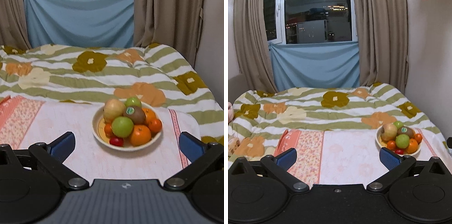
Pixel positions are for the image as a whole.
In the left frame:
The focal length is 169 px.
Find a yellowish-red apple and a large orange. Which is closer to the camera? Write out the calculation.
Yellowish-red apple: pixel (113, 109), depth ~ 45.7 cm
Large orange: pixel (140, 134), depth ~ 40.9 cm
Comparison: 40.9 < 45.7
Answer: large orange
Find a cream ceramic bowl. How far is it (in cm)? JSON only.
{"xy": [98, 135], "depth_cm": 43.9}
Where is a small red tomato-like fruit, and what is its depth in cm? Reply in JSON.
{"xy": [115, 140], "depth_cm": 41.3}
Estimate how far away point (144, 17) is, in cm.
130.9
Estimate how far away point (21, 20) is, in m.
1.35
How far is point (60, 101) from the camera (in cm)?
88.4
